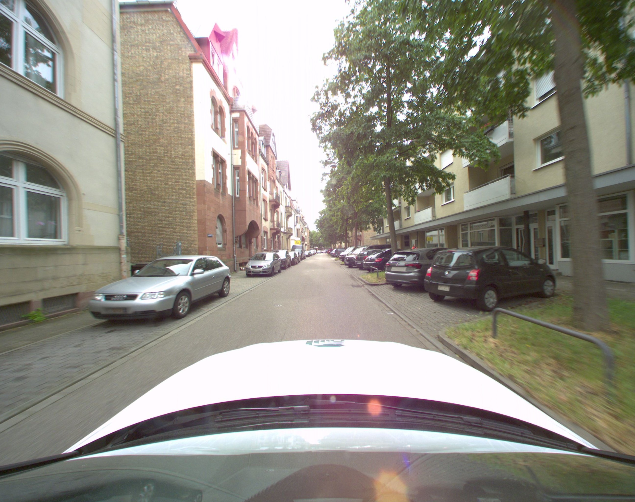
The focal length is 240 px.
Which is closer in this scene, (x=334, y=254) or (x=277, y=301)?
(x=277, y=301)

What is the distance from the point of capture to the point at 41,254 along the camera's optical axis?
5443mm

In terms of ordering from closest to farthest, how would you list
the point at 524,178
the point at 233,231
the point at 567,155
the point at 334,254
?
the point at 567,155
the point at 524,178
the point at 233,231
the point at 334,254

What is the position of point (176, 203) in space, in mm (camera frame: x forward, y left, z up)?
(13390, 8210, 2573)

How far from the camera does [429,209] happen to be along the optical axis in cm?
2041

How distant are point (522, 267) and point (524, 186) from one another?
25.5 feet

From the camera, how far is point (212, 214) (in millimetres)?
14258

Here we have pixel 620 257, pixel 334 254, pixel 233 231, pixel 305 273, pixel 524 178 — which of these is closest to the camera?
pixel 620 257

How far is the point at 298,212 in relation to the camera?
62.8 metres

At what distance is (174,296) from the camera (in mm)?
5312

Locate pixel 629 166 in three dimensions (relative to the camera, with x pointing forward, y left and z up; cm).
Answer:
(632, -818, 219)

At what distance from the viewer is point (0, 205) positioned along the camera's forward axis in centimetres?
524

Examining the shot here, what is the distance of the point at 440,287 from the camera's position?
243 inches

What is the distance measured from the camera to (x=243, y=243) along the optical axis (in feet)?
67.4

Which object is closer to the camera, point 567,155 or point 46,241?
point 567,155

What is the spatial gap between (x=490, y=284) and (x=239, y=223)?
618 inches

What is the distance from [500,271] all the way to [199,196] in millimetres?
13968

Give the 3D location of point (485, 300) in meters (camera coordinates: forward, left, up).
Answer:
(5.42, -3.73, -1.15)

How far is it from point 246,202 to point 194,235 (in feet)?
17.0

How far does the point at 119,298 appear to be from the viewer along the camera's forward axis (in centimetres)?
478

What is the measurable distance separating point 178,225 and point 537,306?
1535cm

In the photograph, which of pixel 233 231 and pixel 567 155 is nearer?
pixel 567 155

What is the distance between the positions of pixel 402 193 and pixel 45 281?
51.9 ft
